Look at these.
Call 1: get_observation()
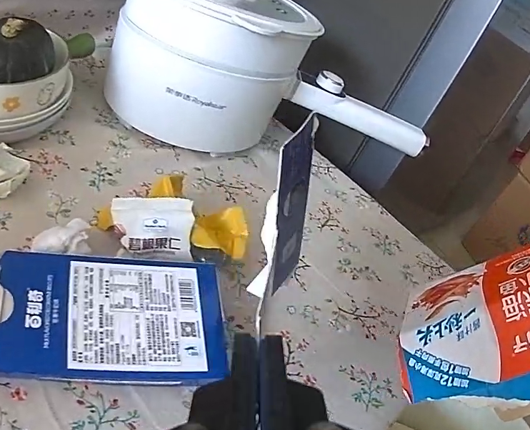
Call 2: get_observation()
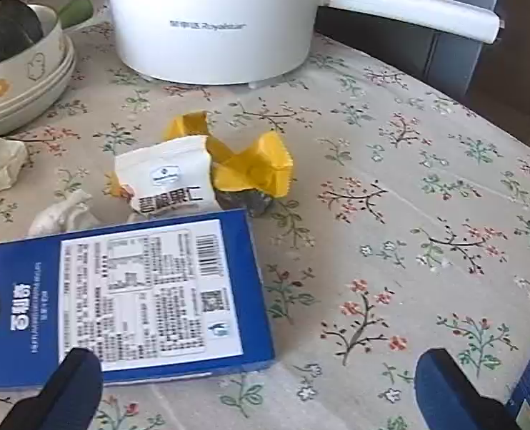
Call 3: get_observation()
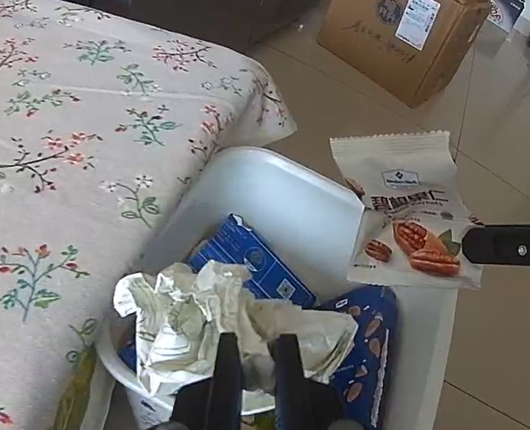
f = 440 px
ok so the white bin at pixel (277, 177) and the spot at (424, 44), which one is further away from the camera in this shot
The spot at (424, 44).
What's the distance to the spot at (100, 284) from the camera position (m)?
About 0.199 metres.
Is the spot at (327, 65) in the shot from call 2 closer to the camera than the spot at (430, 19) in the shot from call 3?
Yes.
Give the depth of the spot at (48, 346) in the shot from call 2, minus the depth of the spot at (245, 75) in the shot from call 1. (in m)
-0.238 metres.
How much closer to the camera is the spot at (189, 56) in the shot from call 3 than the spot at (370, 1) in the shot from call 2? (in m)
0.062 metres.
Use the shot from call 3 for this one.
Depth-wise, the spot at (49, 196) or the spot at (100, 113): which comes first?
The spot at (49, 196).
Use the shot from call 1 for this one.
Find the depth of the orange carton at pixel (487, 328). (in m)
About 0.266 metres.
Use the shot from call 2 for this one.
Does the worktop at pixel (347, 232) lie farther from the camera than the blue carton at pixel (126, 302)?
Yes.
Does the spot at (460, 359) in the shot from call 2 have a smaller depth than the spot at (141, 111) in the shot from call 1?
Yes.
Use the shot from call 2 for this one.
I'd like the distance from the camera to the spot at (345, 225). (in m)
About 0.305 metres.
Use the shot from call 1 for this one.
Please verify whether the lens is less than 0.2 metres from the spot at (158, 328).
No.
